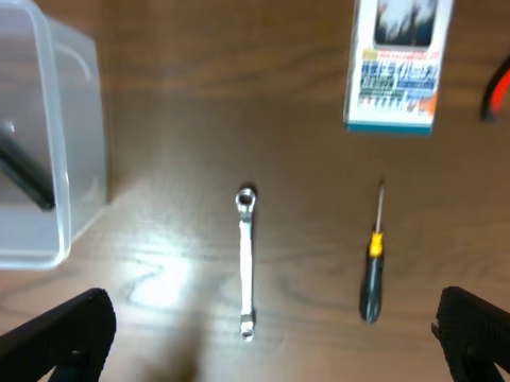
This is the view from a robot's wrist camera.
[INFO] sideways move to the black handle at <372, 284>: 10 cm to the right
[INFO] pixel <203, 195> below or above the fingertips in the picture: above
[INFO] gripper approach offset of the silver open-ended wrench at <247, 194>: 23 cm
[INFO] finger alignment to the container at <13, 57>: 23 cm to the left; 5 cm up
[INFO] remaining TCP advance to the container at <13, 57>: 25 cm
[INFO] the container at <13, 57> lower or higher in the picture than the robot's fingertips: higher
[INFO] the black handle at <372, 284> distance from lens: 35 cm
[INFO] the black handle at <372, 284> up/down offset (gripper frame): 16 cm down
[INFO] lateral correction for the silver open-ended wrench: 2 cm to the left
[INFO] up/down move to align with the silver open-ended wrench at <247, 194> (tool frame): 7 cm down
